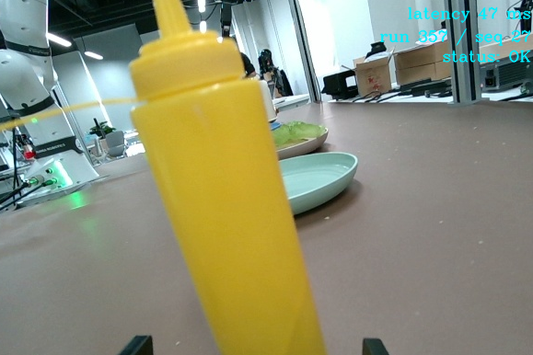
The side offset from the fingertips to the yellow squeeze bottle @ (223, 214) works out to 1.0 cm to the left.
